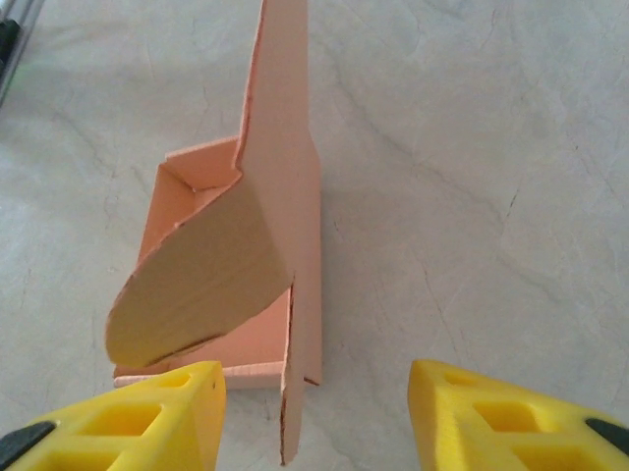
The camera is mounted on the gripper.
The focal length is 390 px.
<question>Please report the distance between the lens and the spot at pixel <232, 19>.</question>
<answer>about 39.9 centimeters</answer>
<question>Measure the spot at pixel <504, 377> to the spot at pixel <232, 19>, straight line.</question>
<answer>about 40.4 centimeters</answer>
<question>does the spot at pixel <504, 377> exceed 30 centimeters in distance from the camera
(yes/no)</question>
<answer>no</answer>
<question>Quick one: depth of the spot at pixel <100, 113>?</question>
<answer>about 36.8 centimeters</answer>
